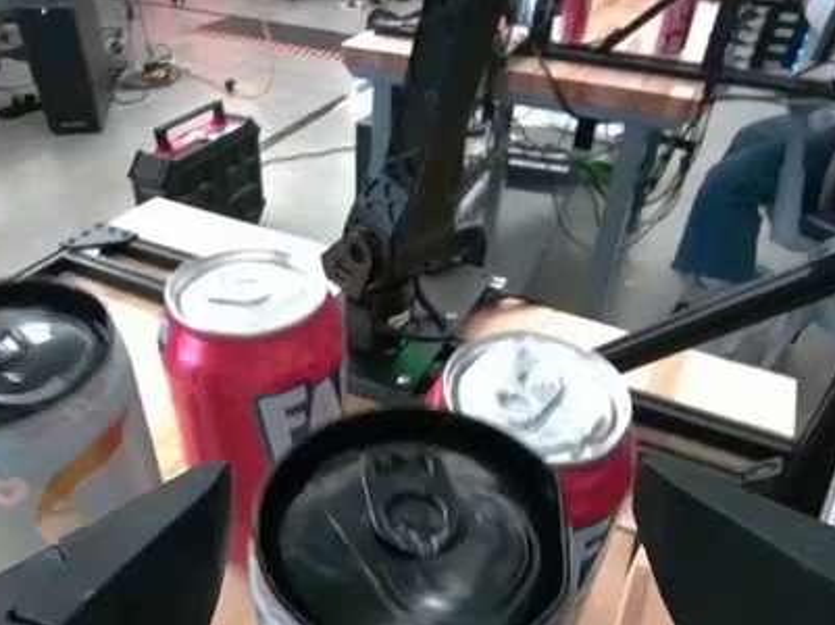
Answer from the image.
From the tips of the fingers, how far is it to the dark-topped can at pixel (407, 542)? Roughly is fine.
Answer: Approximately 1 cm
